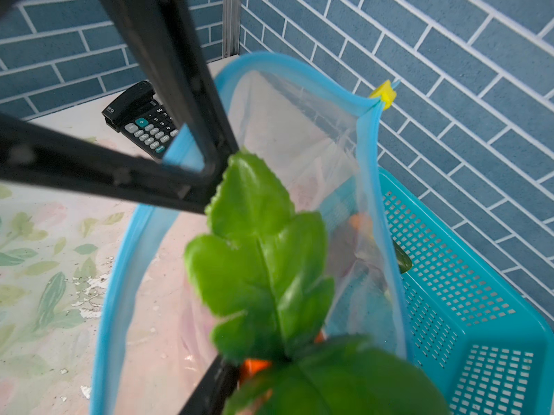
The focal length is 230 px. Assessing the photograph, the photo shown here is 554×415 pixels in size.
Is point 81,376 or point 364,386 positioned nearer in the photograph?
point 364,386

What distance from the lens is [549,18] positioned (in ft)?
0.942

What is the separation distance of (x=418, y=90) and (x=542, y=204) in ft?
0.885

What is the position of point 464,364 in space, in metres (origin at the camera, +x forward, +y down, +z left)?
(0.359, 0.238, -0.304)

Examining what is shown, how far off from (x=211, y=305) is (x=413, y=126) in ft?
1.694

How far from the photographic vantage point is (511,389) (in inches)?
11.48

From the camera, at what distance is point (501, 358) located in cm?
33.1

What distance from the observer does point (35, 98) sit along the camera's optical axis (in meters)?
0.458

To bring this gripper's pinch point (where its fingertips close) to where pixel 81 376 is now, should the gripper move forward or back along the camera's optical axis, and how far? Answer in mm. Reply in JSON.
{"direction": "forward", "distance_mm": 182}

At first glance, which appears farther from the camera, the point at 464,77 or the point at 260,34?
the point at 260,34

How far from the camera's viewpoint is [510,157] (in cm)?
37.4

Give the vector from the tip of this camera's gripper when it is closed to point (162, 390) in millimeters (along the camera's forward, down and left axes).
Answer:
(190, 156, 141)

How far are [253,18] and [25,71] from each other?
1.525 ft

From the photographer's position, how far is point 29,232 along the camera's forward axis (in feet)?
1.117

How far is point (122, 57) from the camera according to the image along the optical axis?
514 mm

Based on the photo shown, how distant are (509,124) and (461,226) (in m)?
0.207

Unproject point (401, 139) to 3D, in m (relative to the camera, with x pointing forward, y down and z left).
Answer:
(0.488, -0.131, -0.261)

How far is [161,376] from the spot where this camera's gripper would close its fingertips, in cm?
28.3

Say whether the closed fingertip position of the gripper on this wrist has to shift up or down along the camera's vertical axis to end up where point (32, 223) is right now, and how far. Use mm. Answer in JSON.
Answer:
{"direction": "up", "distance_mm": 33}

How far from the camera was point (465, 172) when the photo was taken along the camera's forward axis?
43.0 centimetres

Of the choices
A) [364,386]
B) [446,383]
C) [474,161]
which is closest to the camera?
[364,386]

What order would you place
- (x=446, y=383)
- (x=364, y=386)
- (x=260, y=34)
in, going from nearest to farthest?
1. (x=364, y=386)
2. (x=446, y=383)
3. (x=260, y=34)

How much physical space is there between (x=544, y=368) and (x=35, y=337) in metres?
0.646

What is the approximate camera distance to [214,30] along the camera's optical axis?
62.5 centimetres

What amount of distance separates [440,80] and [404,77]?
0.060 m

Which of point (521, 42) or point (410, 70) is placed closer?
point (521, 42)

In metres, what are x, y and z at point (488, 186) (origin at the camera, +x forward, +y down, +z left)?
(0.415, -0.036, -0.384)
